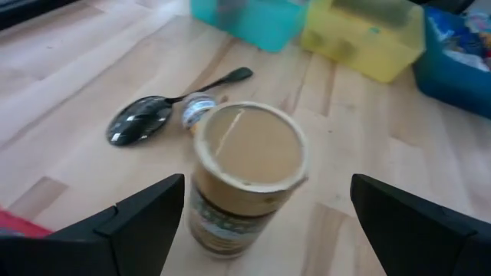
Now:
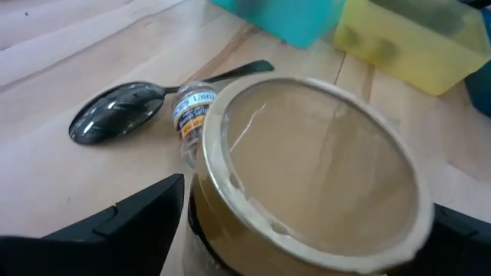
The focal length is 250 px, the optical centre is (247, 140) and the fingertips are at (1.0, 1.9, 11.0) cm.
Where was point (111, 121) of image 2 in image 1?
[133, 129]
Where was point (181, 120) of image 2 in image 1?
[189, 122]
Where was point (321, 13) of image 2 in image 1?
[287, 25]
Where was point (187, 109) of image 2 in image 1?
[193, 114]
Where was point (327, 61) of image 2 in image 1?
[297, 62]
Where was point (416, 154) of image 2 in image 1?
[366, 132]
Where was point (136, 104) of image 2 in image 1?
[149, 114]
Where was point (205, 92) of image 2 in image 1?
[204, 100]
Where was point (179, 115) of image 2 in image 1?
[187, 119]
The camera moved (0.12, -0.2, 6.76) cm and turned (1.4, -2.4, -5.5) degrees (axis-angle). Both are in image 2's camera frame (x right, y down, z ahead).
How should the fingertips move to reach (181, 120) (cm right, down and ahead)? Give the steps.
In image 1: (189, 122)
Lens distortion: small
Corrected for the turn = (189, 122) rotated by (-1.4, 2.4, 5.5) degrees = (202, 123)
Disparity in x = 202 - 181 = 21 px
Pixels from centre = 202 - 247 = -45 px
Depth = (focal length * move right - pixels from centre * move ahead) / disparity = (250 * 0.12 - (-45) * 6.76) / 21 = (30 - (-304.2)) / 21 = 334.2 / 21 = 15.9 cm
Right of the camera = (x - centre x) * depth / focal length = (181 - 247) * 15.9 / 250 = -4.2 cm
Down from the camera = (y - centre y) * depth / focal length = (120 - 140) * 15.9 / 250 = -1.3 cm
Offset = (right, down, depth) - fingertips = (-4.2, -1.3, 15.9) - (1.0, 1.9, 11.0) = (-5.2, -3.2, 4.9) cm
If I closed now, would that point be between the fingertips? no
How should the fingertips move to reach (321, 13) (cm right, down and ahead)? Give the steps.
In image 1: (287, 25)
Lens distortion: small
Corrected for the turn = (287, 25) rotated by (-1.4, 2.4, 5.5) degrees = (308, 36)
Disparity in y = 36 - 13 = 23 px
Pixels from centre = 36 - 140 = -104 px
Depth = (focal length * move down - pixels from centre * move ahead) / disparity = (250 * (-0.2) - (-104) * 6.76) / 23 = (-50 - (-703.04)) / 23 = 653.04 / 23 = 28.4 cm
Right of the camera ~ 8.4 cm
Down from the camera ~ -14.6 cm
Offset = (right, down, depth) - fingertips = (8.4, -14.6, 28.4) - (1.0, 1.9, 11.0) = (7.4, -16.5, 17.4) cm
If I closed now, would that point be between the fingertips? no
